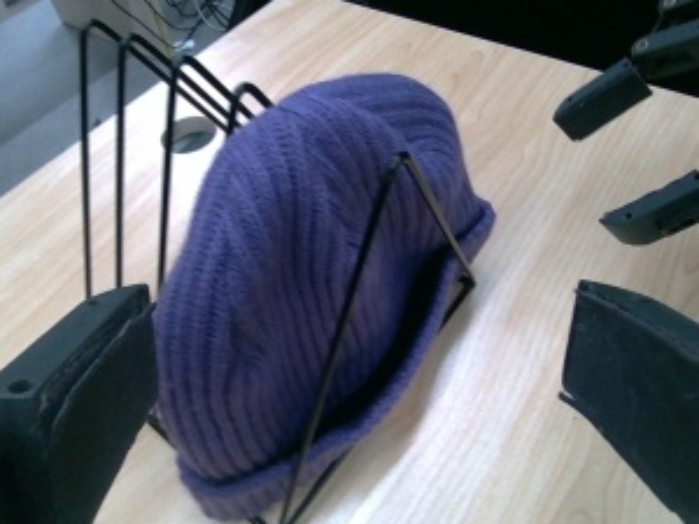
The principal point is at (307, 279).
Operator: Write the position of the hat relative to the camera as x, y, z, in cm, using the axes x right, y down, z forward.
Robot: (-0.1, -0.4, 16.7)
